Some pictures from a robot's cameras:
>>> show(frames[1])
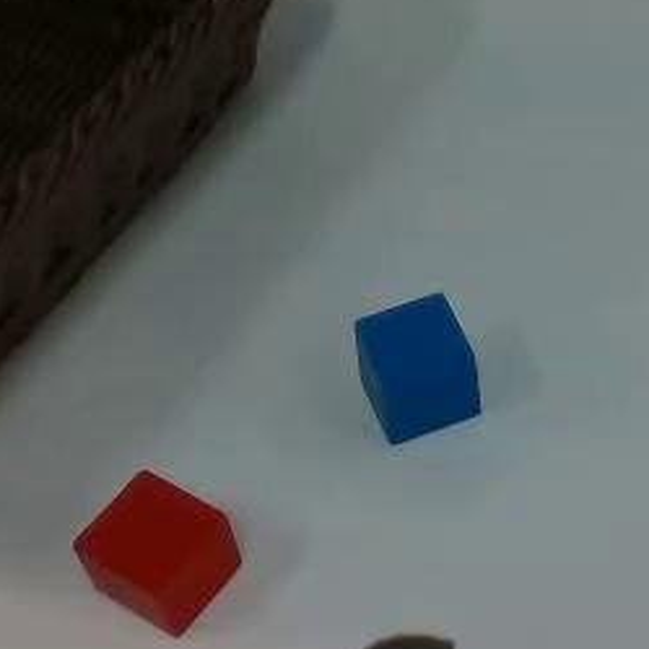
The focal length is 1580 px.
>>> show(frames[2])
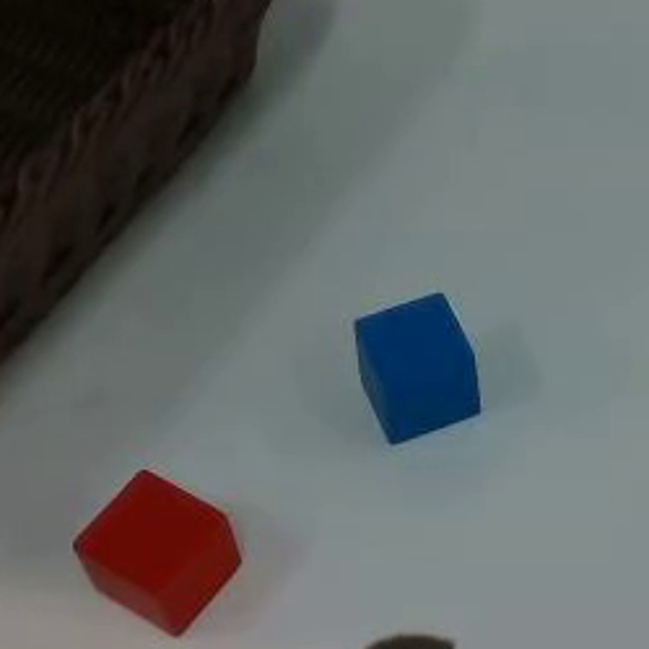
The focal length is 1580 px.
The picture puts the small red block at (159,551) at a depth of 0.42 meters.
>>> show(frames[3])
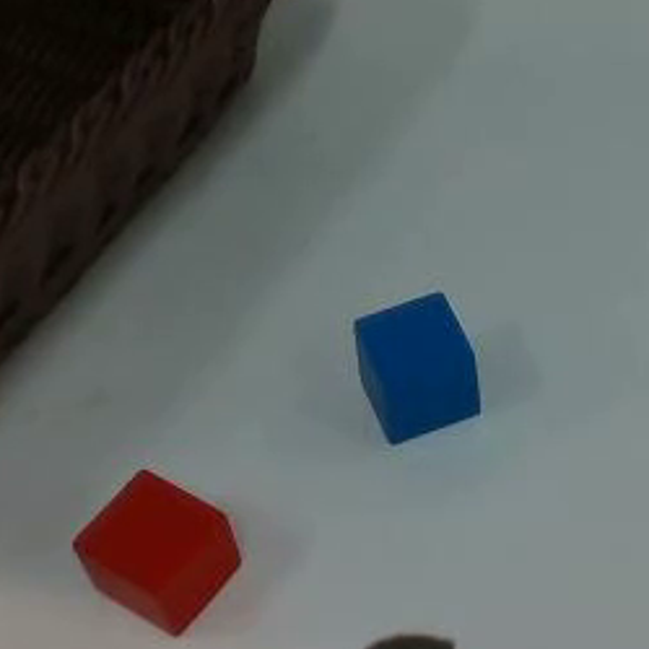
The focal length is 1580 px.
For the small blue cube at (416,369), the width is 0.03 meters.
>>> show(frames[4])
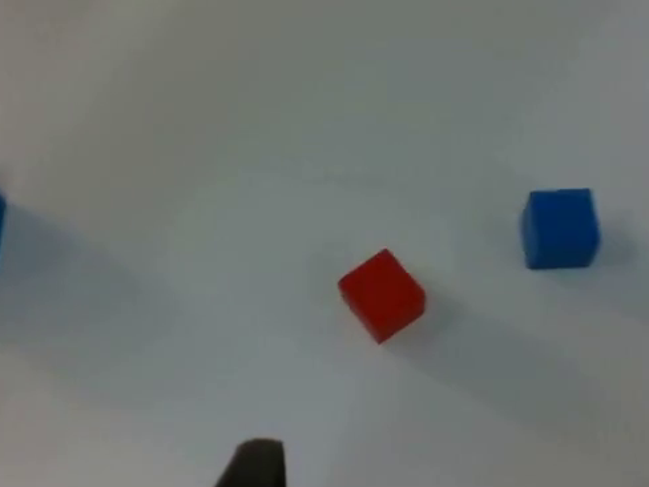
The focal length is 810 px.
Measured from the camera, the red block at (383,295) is 0.37 meters away.
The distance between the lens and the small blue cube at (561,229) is 0.37 meters.
